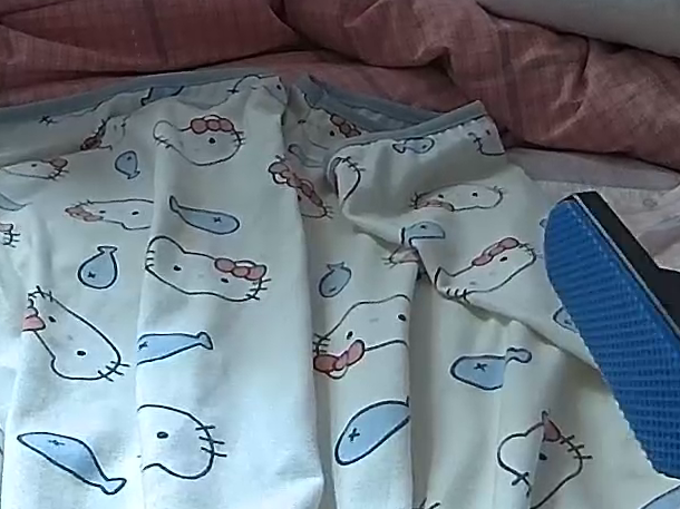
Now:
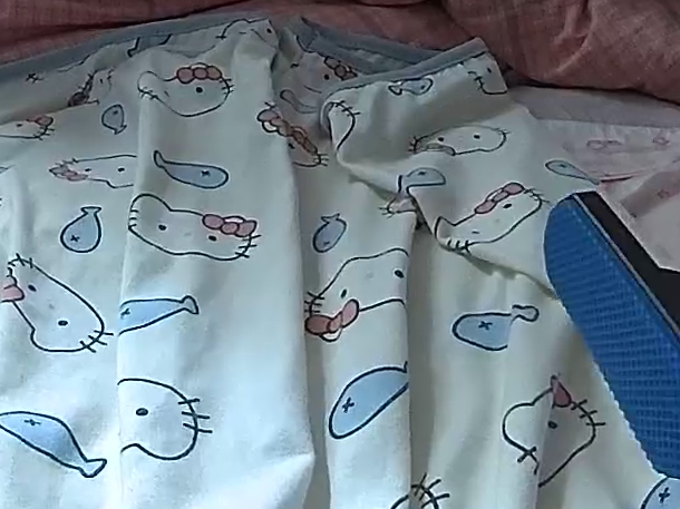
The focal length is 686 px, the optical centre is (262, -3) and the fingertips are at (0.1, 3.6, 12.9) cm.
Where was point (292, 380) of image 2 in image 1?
[303, 410]
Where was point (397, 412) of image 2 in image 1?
[399, 442]
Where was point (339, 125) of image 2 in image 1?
[345, 179]
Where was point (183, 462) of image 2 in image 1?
[201, 482]
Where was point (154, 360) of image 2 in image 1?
[172, 389]
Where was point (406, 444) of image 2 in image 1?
[408, 471]
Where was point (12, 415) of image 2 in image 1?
[37, 435]
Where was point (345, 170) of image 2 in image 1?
[350, 222]
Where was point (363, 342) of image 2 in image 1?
[368, 378]
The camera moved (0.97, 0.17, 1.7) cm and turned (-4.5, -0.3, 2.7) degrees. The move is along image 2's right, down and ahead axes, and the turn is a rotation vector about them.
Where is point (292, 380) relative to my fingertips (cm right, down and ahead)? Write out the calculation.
Same point in image 1: (303, 410)
Lens distortion: too large to triangulate
Depth: about 16.6 cm
Right of the camera: about 0.8 cm
Down from the camera: about 10.4 cm
Offset = (right, down, depth) - fingertips = (0.8, 10.4, 16.6) - (0.1, 3.6, 12.9) = (0.7, 6.8, 3.7) cm
Between the fingers? no
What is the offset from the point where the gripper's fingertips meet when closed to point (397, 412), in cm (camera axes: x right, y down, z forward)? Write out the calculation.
Same point in image 1: (399, 442)
Lens distortion: too large to triangulate
Depth: about 15.0 cm
Right of the camera: about 3.5 cm
Down from the camera: about 10.6 cm
Offset = (right, down, depth) - fingertips = (3.5, 10.6, 15.0) - (0.1, 3.6, 12.9) = (3.4, 7.0, 2.1) cm
Between the fingers? no
